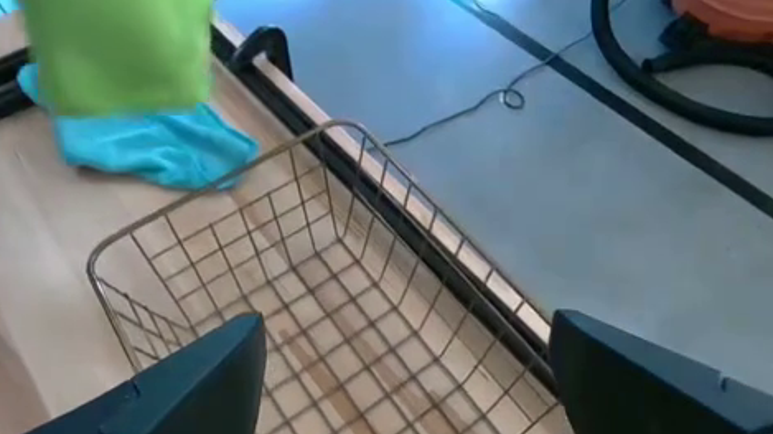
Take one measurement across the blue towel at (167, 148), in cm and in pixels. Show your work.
Physical size ≈ 18.9 cm
Endpoints: (65, 158), (254, 141)
Apparent size = sqrt((254 - 65)^2 + (158 - 141)^2) = 190 px
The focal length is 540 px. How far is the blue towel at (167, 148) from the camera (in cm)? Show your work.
Distance = focal length * physical size / apparent size = 540 * 18.9 / 190 = 53.7 cm
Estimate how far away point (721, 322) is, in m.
1.398
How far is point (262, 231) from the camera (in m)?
0.512
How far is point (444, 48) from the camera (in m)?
2.005
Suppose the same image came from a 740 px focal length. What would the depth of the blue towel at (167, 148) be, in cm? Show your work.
Distance = focal length * physical size / apparent size = 740 * 18.9 / 190 = 73.6 cm
